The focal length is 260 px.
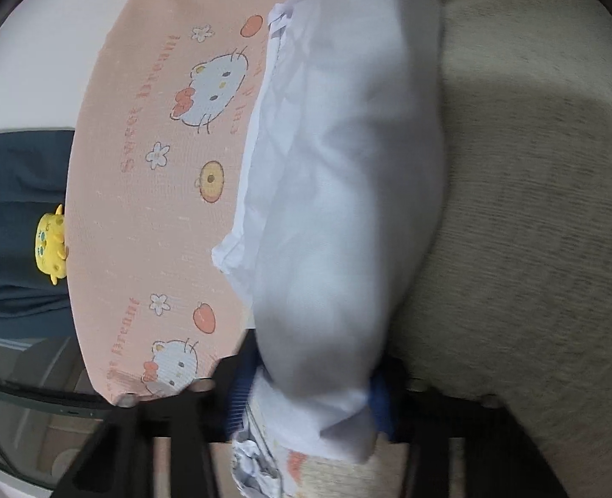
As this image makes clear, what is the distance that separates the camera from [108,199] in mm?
316

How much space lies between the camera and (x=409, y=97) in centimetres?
7.1

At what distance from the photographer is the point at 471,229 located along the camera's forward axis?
0.072 m

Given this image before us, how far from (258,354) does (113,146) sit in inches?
16.30

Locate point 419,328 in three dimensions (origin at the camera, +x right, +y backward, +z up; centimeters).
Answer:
(4.2, -8.8, -3.0)

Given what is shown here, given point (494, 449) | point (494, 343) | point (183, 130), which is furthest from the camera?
point (183, 130)

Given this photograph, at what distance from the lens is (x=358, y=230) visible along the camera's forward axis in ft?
0.246

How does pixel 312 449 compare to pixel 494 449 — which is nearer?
pixel 494 449

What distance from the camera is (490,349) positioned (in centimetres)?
6.2

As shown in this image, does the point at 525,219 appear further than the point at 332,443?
No

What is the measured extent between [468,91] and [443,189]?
4.0cm

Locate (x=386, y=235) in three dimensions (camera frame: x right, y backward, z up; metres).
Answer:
(0.024, -0.076, 0.004)

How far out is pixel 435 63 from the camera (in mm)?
74

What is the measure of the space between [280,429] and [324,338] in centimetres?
5.6

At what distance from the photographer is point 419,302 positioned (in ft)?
0.294

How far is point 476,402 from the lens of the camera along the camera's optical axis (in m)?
0.058

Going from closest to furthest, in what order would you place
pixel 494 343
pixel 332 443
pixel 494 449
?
1. pixel 494 449
2. pixel 494 343
3. pixel 332 443

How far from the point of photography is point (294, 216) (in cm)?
8.8

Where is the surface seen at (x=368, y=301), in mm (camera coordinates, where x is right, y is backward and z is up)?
(19, -77, -16)

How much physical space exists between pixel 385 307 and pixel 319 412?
0.047 m

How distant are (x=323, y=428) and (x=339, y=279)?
2.31 inches

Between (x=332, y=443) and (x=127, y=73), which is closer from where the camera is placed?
(x=332, y=443)

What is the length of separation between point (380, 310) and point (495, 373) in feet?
0.147
